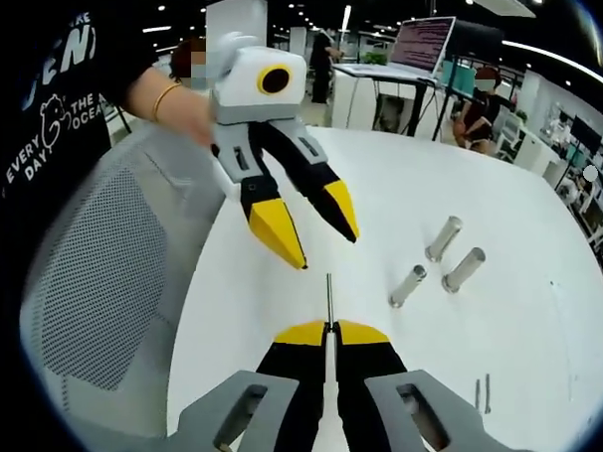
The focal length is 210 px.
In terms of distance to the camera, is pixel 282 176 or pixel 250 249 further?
pixel 282 176

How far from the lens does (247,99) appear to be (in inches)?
5.38

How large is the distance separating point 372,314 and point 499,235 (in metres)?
0.285

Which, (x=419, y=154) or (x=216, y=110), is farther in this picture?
(x=419, y=154)

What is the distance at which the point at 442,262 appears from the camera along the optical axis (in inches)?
8.75

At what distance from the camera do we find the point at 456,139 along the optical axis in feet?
5.287

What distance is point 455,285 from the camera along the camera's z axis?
185 mm

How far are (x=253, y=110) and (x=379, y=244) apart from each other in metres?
0.204

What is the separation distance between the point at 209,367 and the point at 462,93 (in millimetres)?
1990

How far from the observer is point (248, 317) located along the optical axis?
191 mm

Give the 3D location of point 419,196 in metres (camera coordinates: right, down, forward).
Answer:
(0.196, -0.051, 0.312)

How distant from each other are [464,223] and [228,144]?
346 mm

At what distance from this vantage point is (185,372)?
146 millimetres

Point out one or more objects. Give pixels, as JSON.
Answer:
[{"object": "cotter pin", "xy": [327, 298]}, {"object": "mesh chair", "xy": [90, 284]}]

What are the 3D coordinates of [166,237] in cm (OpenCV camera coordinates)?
(-18.8, 1.6, 25.0)

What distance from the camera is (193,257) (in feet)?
0.949

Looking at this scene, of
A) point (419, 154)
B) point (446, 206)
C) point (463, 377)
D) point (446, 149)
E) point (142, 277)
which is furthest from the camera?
point (446, 149)

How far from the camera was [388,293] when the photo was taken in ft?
0.664
